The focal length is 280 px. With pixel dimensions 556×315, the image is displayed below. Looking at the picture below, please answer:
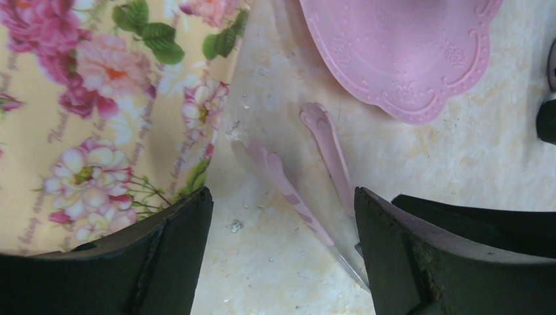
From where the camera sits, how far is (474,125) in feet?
1.045

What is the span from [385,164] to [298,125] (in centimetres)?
9.8

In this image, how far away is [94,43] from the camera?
135mm

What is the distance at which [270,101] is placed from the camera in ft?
0.621

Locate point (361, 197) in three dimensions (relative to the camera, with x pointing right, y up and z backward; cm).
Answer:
(3.8, -1.9, -13.6)

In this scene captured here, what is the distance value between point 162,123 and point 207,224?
6.1 centimetres

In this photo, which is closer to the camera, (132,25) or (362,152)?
(132,25)

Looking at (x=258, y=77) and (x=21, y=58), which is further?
(x=258, y=77)

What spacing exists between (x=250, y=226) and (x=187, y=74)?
0.340 ft

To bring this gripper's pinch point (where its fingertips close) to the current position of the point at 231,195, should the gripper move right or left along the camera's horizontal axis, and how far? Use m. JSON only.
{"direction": "left", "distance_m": 0.033}

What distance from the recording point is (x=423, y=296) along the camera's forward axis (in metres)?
0.076

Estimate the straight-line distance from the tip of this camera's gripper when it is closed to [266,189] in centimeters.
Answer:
4.7

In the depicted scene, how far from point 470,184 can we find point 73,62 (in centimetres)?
38.0

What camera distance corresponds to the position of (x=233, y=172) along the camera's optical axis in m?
0.182

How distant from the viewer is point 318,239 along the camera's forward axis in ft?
0.730

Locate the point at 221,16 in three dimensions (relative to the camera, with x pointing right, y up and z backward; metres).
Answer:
(-0.035, 0.082, -0.164)

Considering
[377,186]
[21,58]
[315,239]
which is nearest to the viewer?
[21,58]

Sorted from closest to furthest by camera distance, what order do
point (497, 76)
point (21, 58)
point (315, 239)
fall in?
point (21, 58) → point (315, 239) → point (497, 76)

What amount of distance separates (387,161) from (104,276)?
234 mm

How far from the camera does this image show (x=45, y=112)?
0.129 meters

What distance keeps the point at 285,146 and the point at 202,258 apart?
0.095 m

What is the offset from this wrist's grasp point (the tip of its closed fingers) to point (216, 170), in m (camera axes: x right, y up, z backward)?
(-0.041, 0.012, -0.027)

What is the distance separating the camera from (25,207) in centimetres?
12.9

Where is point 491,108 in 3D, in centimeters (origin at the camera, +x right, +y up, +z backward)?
(24.9, 5.9, -33.3)

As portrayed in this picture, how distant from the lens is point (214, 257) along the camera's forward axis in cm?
18.1

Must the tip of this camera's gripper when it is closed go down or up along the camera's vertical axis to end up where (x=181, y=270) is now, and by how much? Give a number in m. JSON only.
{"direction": "down", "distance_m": 0.023}

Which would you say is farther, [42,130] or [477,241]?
[477,241]
